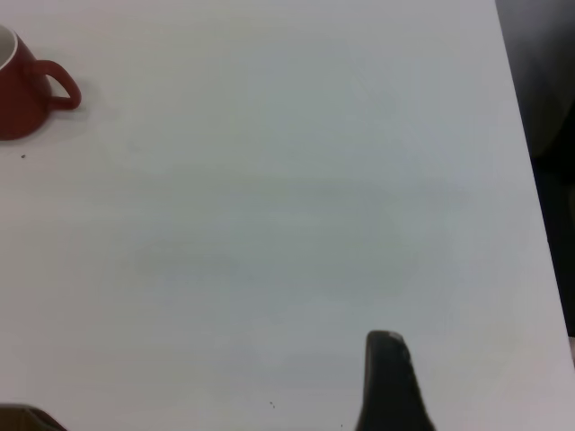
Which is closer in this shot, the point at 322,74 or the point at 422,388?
the point at 422,388

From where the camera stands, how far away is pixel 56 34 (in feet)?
2.09

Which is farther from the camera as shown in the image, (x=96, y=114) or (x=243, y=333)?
(x=96, y=114)

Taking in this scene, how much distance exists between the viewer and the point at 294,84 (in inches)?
23.81

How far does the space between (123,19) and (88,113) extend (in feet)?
0.47

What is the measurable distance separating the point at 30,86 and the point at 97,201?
0.13 m

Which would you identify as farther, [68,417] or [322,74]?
[322,74]

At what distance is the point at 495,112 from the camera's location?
0.59 metres

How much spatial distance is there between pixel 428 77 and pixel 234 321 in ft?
1.14

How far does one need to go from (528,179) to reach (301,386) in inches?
12.03

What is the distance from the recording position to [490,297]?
487 millimetres

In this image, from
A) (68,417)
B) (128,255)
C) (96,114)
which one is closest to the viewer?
(68,417)

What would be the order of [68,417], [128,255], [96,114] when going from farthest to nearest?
[96,114]
[128,255]
[68,417]

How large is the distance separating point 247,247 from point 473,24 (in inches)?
15.34

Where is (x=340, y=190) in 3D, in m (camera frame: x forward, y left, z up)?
(0.540, -0.057, 0.029)

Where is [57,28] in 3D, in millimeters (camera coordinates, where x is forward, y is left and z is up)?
(642, 262, 224)

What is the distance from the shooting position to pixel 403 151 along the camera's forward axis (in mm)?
563

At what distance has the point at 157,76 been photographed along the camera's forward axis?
0.61 meters

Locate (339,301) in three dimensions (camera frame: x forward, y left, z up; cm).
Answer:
(48.5, -5.0, -7.2)

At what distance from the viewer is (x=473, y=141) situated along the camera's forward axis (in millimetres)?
569

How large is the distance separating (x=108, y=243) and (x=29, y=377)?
0.428 feet

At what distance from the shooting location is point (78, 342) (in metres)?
0.47

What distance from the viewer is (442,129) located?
0.58m
